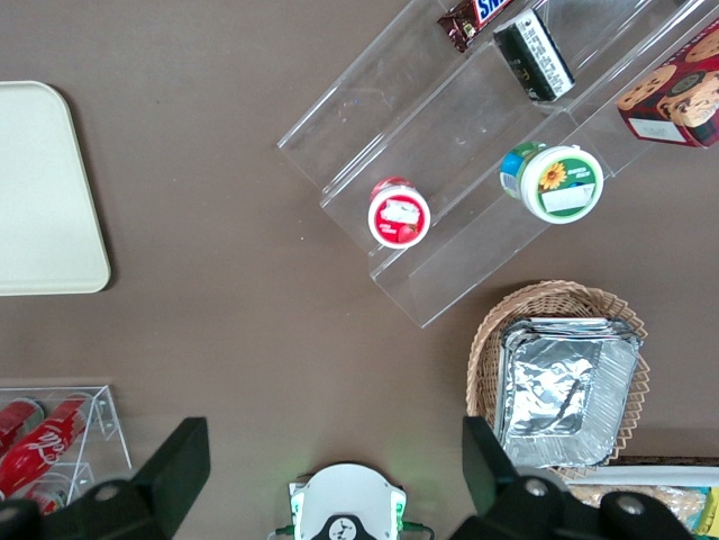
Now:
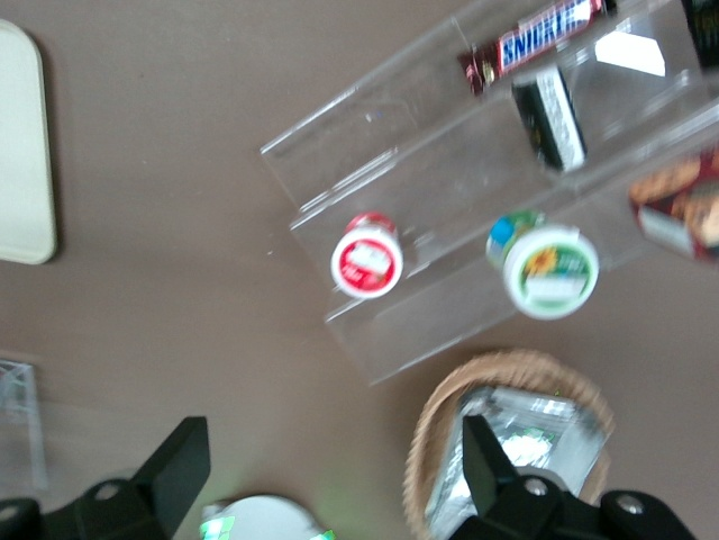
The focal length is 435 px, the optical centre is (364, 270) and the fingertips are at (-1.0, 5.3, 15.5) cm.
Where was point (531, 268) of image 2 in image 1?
[545, 182]
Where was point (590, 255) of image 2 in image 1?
[593, 161]
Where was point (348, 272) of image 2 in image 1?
[385, 228]
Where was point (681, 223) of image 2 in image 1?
[667, 116]
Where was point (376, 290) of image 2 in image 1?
[413, 239]
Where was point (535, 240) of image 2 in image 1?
[543, 159]
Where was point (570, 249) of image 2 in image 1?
[575, 159]
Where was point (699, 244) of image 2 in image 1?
[686, 128]
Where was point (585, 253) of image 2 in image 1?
[589, 161]
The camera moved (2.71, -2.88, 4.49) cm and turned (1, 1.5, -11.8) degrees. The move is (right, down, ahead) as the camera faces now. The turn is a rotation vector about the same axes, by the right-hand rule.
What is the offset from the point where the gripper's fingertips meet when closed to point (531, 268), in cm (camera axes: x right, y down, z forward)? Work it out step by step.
In image 1: (545, 182)
Lens distortion: small
Without the rotation = (545, 182) rotated by (-1, -1.5, 11.8) degrees = (545, 228)
Parallax in y = 228 − 268 = -40 px
Pixels from centre = 228 − 270 = -42 px
Depth = (focal length × move down − pixels from centre × move ahead) ÷ parallax = (435 × (-2.88) − (-42) × 4.49) ÷ (-40) = (-1252.8 − (-188.58)) ÷ (-40) = -1064.22 ÷ (-40) = 26.6 cm
Right of the camera = (x − centre x) × depth ÷ focal length = (531 − 364) × 26.6 ÷ 435 = 10.2 cm
Down from the camera = (y − centre y) × depth ÷ focal length = (268 − 270) × 26.6 ÷ 435 = -0.1 cm
From the fingertips = (right, down, depth) − fingertips = (10.2, -0.1, 26.6) − (-1.0, 5.3, 15.5) = (11.2, -5.4, 11.1) cm
Between the fingers? no
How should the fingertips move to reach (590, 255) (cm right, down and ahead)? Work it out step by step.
In image 1: (593, 161)
Lens distortion: small
Without the rotation = (593, 161) rotated by (-1, -1.5, 11.8) degrees = (594, 217)
Parallax in y = 217 − 255 = -38 px
Pixels from centre = 217 − 270 = -53 px
Depth = (focal length × move down − pixels from centre × move ahead) ÷ parallax = (435 × (-2.88) − (-53) × 4.49) ÷ (-38) = (-1252.8 − (-237.97)) ÷ (-38) = -1014.83 ÷ (-38) = 26.7 cm
Right of the camera = (x − centre x) × depth ÷ focal length = (590 − 364) × 26.7 ÷ 435 = 13.9 cm
Down from the camera = (y − centre y) × depth ÷ focal length = (255 − 270) × 26.7 ÷ 435 = -0.9 cm
From the fingertips = (right, down, depth) − fingertips = (13.9, -0.9, 26.7) − (-1.0, 5.3, 15.5) = (14.9, -6.2, 11.2) cm
Between the fingers? no
